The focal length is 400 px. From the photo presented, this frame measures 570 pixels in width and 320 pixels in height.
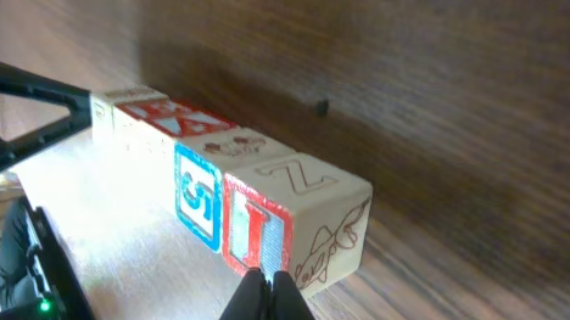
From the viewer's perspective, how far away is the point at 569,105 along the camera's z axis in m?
0.075

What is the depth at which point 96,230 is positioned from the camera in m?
0.356

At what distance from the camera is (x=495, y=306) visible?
0.305ft

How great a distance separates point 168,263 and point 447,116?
0.195 m

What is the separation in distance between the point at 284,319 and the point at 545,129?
0.061m

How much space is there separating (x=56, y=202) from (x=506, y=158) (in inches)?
20.79

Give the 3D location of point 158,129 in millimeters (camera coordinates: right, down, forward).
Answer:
(-46, -11, 142)

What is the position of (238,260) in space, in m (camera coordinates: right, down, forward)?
(-0.014, 0.029, 0.116)

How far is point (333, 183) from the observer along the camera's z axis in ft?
0.364

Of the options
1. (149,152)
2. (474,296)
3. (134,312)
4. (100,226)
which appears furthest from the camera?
(100,226)

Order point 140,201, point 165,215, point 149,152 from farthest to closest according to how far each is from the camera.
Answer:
point 140,201 → point 165,215 → point 149,152

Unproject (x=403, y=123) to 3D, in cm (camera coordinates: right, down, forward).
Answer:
(3.0, -0.9, 10.1)

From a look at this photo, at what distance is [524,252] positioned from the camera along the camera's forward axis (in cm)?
8.6

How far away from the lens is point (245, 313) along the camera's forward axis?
7.1 centimetres

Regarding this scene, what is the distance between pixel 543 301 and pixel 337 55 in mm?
75

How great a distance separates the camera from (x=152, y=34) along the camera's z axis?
196mm

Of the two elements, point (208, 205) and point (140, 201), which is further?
point (140, 201)

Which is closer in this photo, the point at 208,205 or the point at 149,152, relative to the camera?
the point at 208,205

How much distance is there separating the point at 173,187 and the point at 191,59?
2.52 inches

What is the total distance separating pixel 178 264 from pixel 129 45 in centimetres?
13.0

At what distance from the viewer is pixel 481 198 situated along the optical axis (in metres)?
0.090

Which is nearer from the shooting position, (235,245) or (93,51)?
(235,245)

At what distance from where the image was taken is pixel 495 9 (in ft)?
0.263
